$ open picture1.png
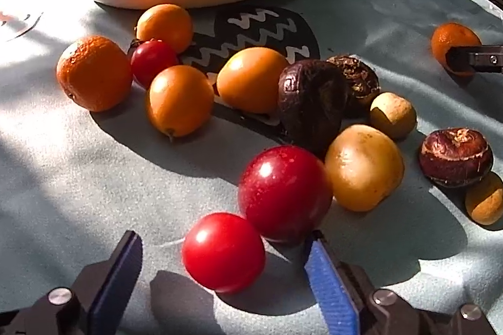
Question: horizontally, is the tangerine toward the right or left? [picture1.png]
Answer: right

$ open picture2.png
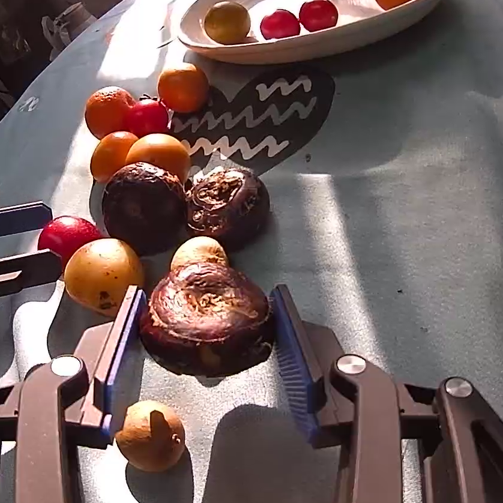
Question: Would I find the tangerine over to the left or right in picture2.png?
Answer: left

